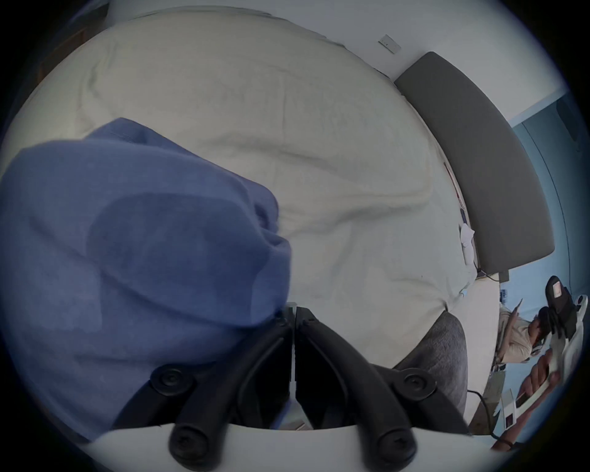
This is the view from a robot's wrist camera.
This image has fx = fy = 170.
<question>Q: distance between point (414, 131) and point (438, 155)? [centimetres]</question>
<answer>24.0</answer>
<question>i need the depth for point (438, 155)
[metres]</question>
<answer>0.539</answer>
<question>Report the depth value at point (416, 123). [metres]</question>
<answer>0.525</answer>
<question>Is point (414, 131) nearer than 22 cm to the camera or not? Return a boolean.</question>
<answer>false</answer>
